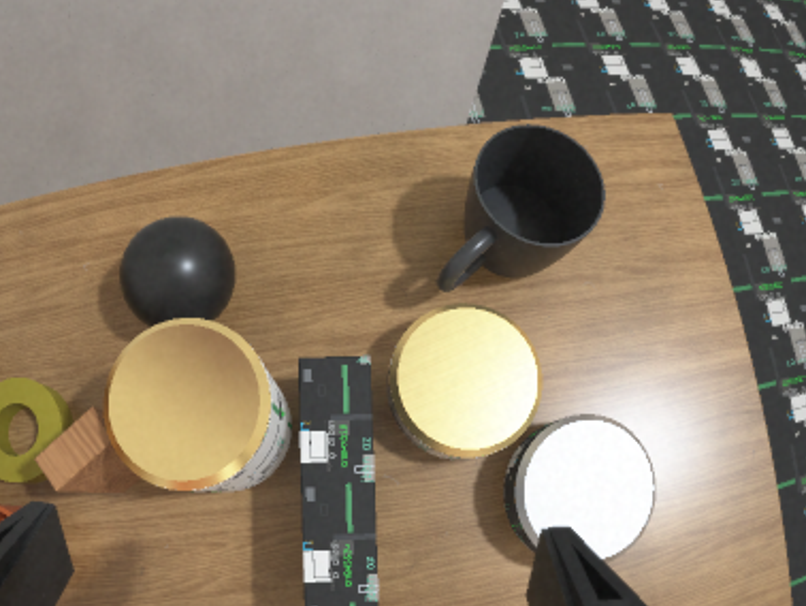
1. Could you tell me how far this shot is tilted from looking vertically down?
Around 18°.
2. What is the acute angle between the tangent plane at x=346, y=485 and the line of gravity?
Around 90°.
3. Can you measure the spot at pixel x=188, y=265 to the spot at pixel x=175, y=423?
Around 3.9 inches.
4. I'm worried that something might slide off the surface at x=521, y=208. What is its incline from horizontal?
Around 0°.
